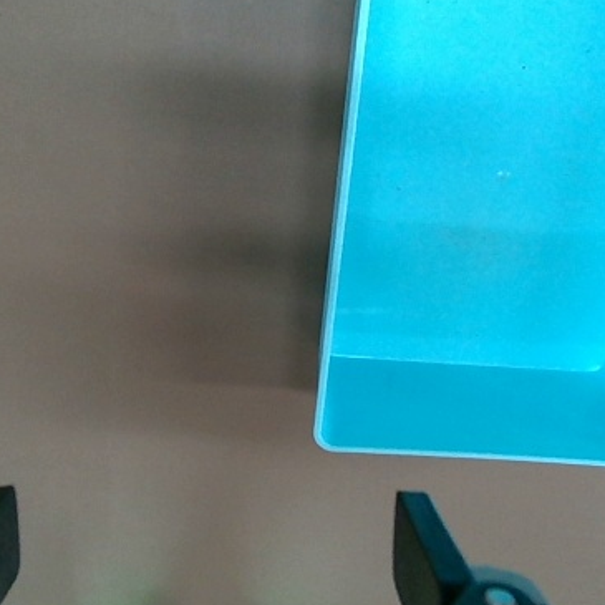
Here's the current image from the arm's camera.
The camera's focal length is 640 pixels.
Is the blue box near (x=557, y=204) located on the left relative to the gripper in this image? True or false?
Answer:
False
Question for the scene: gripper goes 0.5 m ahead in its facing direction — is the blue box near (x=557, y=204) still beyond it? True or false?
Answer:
False
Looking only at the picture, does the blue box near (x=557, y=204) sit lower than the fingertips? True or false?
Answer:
False
